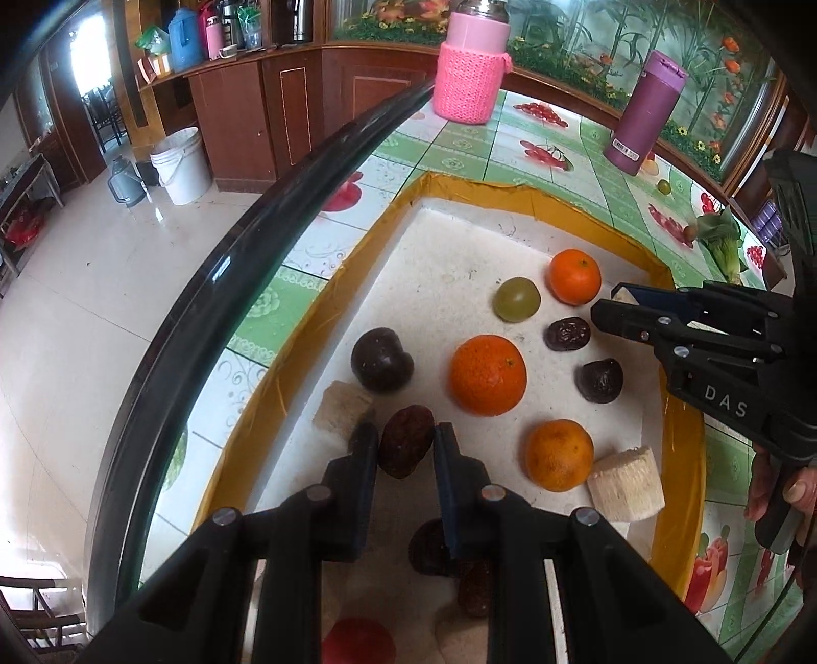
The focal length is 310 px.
### Give me the width of the dark red date, please. Answer in cm.
1.9 centimetres.

### What's the physical length of the dark red date? Answer in cm.
3.1 centimetres.

### Is the small orange nearer to the camera than the dark red date, or the other way round?
The dark red date.

